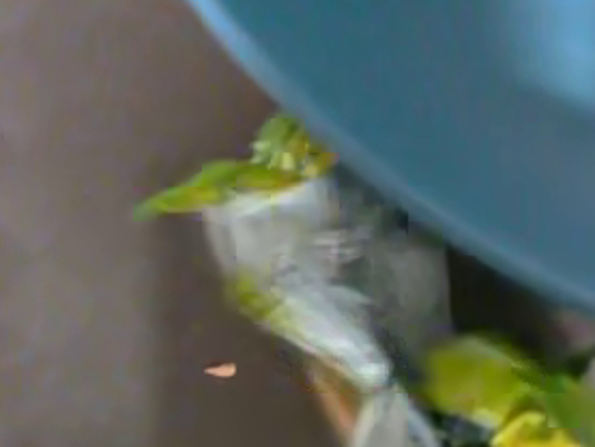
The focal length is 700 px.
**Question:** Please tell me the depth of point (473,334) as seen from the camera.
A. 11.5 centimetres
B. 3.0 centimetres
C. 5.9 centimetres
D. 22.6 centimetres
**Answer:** A. 11.5 centimetres

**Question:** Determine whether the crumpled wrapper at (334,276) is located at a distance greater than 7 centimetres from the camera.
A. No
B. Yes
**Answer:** B. Yes

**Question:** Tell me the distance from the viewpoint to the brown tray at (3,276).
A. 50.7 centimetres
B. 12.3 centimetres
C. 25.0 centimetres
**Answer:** B. 12.3 centimetres

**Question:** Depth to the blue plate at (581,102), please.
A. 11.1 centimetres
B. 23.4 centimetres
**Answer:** A. 11.1 centimetres

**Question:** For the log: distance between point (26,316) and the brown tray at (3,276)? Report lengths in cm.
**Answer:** 0.8 centimetres.

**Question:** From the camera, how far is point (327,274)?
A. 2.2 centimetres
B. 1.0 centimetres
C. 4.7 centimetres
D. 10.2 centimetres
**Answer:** D. 10.2 centimetres

